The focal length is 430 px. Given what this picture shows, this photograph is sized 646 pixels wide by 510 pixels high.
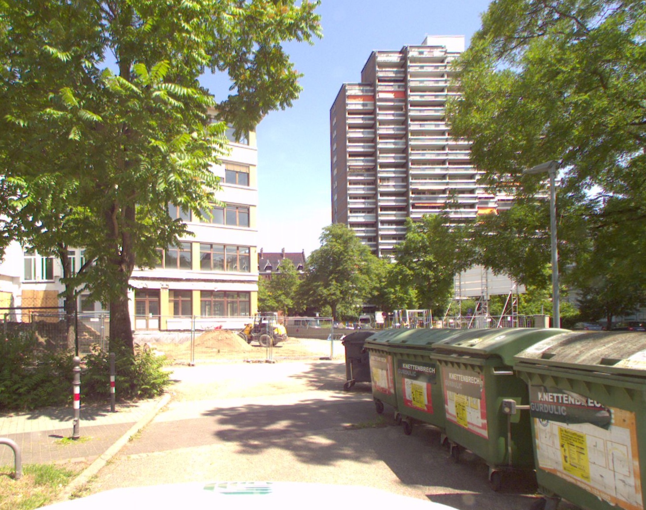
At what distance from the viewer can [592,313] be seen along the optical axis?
51.4 meters

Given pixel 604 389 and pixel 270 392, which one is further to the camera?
pixel 270 392

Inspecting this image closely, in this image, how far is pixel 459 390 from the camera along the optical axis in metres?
4.58

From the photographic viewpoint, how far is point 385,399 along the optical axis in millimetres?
7051

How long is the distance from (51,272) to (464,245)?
44.1 m

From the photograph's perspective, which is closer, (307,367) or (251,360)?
(307,367)

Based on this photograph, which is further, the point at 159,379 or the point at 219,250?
the point at 219,250

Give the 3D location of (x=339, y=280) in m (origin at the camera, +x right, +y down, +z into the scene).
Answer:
(1.36, 2.98, 51.47)

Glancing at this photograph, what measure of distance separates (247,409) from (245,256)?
110 feet

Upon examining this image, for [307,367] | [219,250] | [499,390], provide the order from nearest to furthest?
[499,390]
[307,367]
[219,250]

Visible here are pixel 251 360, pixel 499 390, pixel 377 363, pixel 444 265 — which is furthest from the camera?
pixel 251 360

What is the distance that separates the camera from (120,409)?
22.7 ft

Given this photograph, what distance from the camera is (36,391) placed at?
7.24 meters

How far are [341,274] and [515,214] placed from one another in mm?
38895

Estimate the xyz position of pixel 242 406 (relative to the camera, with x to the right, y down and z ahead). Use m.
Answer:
(-1.56, 2.84, 7.84)

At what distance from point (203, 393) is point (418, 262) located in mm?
33405

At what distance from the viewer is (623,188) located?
13.9m

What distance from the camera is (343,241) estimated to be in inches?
2033

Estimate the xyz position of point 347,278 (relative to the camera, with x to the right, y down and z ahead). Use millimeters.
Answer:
(2357, 2869, 53085)

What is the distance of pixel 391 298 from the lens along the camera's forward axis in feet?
212

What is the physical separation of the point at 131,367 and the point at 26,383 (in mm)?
1920

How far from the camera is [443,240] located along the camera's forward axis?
604 inches

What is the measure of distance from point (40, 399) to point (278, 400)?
4.66 metres
